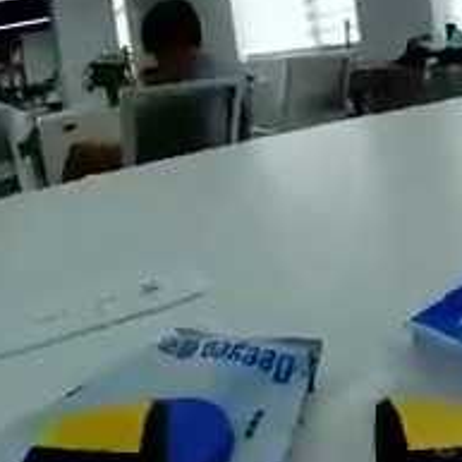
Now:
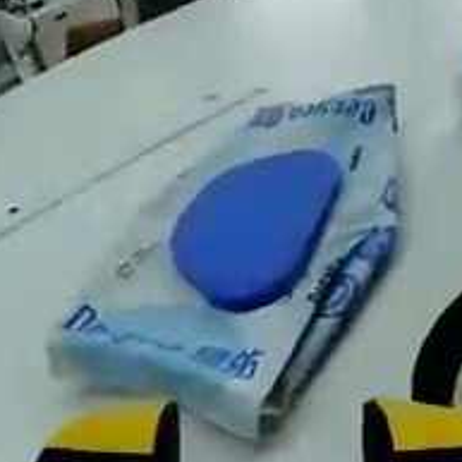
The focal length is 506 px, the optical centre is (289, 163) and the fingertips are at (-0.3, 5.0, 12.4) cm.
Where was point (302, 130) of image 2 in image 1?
[208, 374]
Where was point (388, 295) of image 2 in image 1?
out of view
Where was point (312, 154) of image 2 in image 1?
[209, 407]
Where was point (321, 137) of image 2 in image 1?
[225, 389]
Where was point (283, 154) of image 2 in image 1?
[177, 400]
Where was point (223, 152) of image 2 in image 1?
[123, 375]
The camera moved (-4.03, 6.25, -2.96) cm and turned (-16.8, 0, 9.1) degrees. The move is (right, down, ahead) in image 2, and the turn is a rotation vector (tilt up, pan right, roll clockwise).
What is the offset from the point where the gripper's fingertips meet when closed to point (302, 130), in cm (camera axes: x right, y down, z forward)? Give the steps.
Match in image 1: (208, 374)
Lens distortion: too large to triangulate
Depth by eye ≈ 30.9 cm
Right of the camera = (x − centre x) × depth / focal length = (302 − 289) × 30.9 / 506 = 0.8 cm
Down from the camera = (y − centre y) × depth / focal length = (130 − 163) × 30.9 / 506 = -2.0 cm
From the fingertips = (right, down, depth) − fingertips = (0.8, -2.0, 30.9) − (-0.3, 5.0, 12.4) = (1.1, -7.0, 18.5) cm
Between the fingers? no
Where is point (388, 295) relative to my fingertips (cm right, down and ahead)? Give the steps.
Match in image 1: out of view, so can't triangulate
Depth by eye ≈ 20.2 cm
Right of the camera ≈ 4.1 cm
Down from the camera ≈ 5.5 cm
From the fingertips = (right, down, depth) − fingertips = (4.1, 5.5, 20.2) − (-0.3, 5.0, 12.4) = (4.4, 0.5, 7.8) cm
Between the fingers? no
